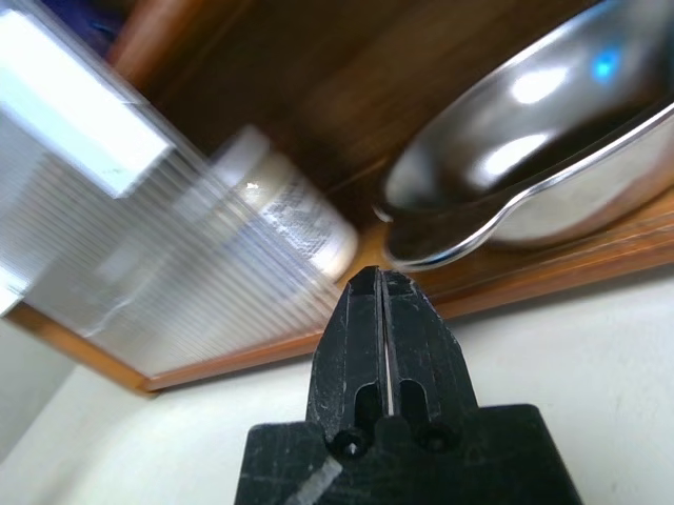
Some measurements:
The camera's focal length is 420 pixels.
<question>Pixel <544, 72>: how much farther than pixel <334, 421>? Roughly is fine.</question>
<answer>13cm.</answer>
<question>I'd like the distance from the camera to pixel <338, 239>. Roughly is fine.</question>
<answer>23cm.</answer>
<question>In three-dimensional space, how far apart are pixel <544, 72> and pixel <427, 390>? Roughly is fine.</question>
<answer>19cm.</answer>
<question>Please determine how far apart pixel <334, 421> and pixel <94, 198> are. Roughly is fine.</question>
<answer>18cm.</answer>
<question>Between pixel <205, 280> and pixel <427, 390>, what's closest to the camera?</question>
<answer>Pixel <427, 390>.</answer>
